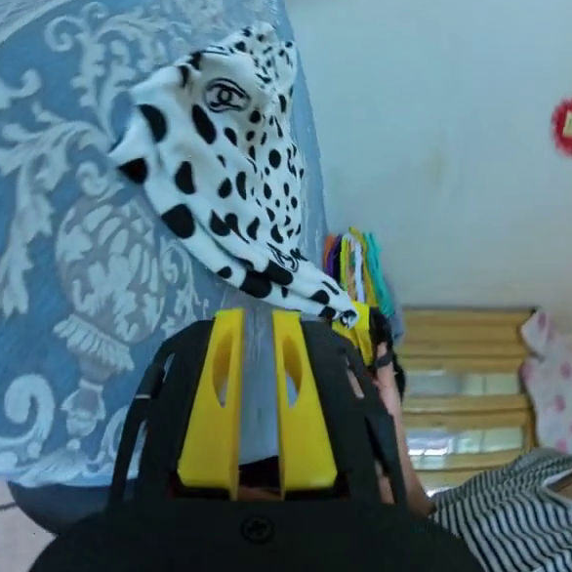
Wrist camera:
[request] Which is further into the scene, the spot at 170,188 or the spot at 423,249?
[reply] Farther: the spot at 423,249
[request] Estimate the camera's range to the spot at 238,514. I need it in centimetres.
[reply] I'd estimate 4.3 centimeters.
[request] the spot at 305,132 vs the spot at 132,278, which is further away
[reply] the spot at 305,132
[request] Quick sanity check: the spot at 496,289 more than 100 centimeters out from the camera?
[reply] yes
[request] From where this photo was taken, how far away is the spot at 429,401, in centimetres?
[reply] It's roughly 179.6 centimeters from the lens.
